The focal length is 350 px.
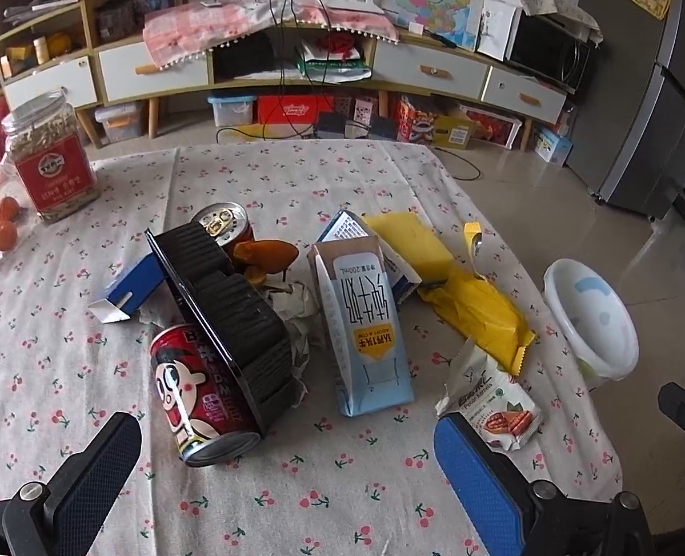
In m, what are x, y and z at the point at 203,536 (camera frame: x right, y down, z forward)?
(-0.083, 0.162, 0.162)

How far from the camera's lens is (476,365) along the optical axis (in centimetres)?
26.8

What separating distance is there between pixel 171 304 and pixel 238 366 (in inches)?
5.02

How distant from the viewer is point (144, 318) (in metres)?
0.243

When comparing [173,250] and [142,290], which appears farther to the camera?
[142,290]

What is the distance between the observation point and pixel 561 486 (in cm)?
21.5

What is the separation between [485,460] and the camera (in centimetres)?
8.0

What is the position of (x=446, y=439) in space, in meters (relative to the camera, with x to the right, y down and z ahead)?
(0.035, 0.050, 0.100)

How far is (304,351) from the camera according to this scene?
0.769ft

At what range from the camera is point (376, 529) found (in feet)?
0.610

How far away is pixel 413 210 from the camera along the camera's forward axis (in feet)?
1.358

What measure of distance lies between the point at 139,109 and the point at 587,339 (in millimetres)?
1418

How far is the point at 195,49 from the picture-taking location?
34.22 inches

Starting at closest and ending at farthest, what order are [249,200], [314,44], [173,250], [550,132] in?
[173,250] → [249,200] → [314,44] → [550,132]

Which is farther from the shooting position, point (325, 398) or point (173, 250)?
point (325, 398)

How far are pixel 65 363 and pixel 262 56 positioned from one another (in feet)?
3.850

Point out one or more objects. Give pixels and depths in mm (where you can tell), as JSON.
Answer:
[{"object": "microwave", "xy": [549, 53]}, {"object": "table", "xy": [14, 363], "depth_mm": 200}, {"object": "grey refrigerator", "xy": [667, 96]}, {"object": "low wooden sideboard", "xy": [421, 70], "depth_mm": 1116}]

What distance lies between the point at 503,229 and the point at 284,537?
41.39 inches
